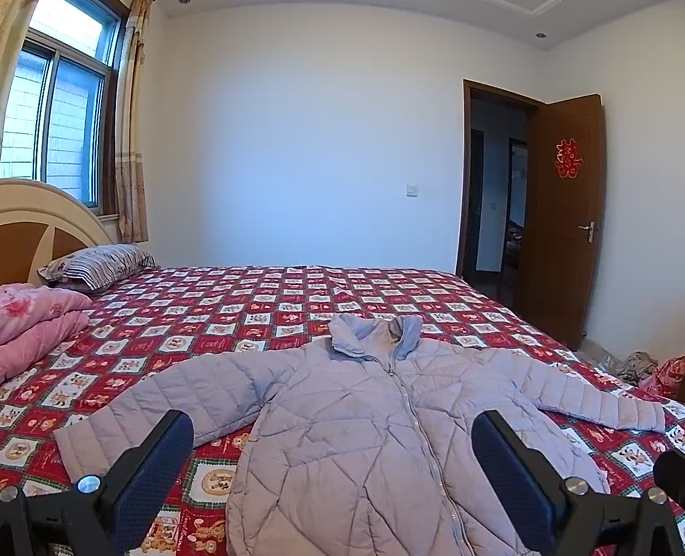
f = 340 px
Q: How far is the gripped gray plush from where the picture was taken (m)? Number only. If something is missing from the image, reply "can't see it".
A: can't see it
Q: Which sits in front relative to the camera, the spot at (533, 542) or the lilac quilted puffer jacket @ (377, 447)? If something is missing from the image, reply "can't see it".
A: spot at (533, 542)
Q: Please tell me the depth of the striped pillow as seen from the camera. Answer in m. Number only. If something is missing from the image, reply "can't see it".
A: 1.18
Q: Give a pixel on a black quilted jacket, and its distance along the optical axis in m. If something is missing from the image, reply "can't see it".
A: can't see it
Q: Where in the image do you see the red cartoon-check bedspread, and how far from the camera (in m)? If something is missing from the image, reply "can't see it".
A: (217, 315), 0.97m
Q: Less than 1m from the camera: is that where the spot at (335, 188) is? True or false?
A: False.
